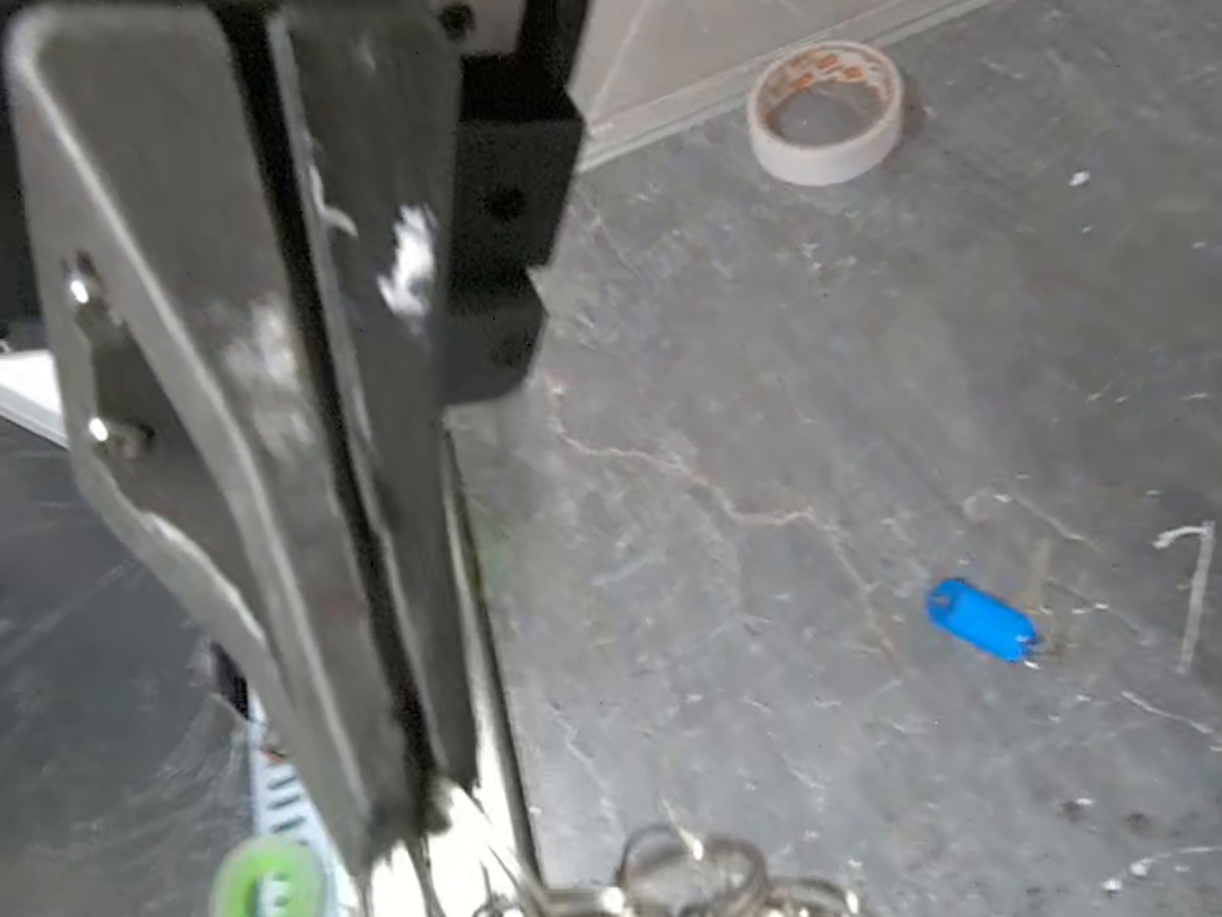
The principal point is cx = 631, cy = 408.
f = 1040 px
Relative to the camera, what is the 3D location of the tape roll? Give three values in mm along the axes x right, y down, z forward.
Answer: [155, -184, 646]
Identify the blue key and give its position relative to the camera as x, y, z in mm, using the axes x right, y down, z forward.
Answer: [184, 81, 472]
